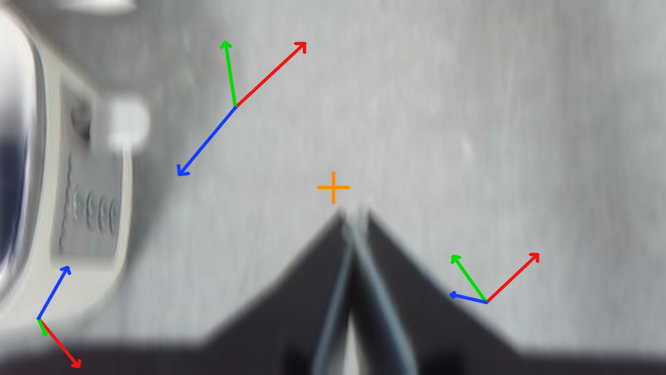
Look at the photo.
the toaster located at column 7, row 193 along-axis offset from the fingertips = 10.5 centimetres
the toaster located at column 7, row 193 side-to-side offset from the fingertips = 14.1 centimetres to the left
